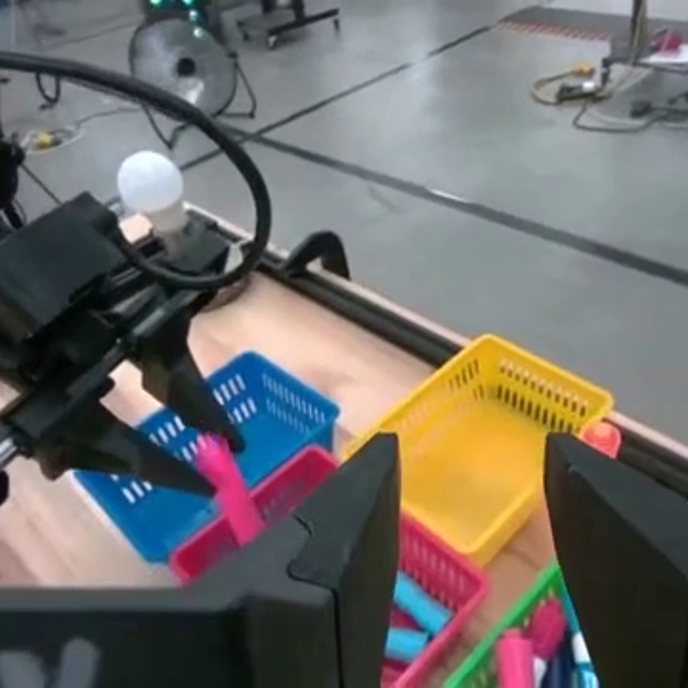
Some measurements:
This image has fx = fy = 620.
The planar move that aligns the end effector with the pink marker seen at column 216, row 467 is 4.1 inches to the left and 4.0 inches down.
The lateral correction needed for the blue bin seen at column 285, row 417 is to the left.
The fingertips would come level with the pink marker seen at column 216, row 467 after a forward move of 6.3 inches.
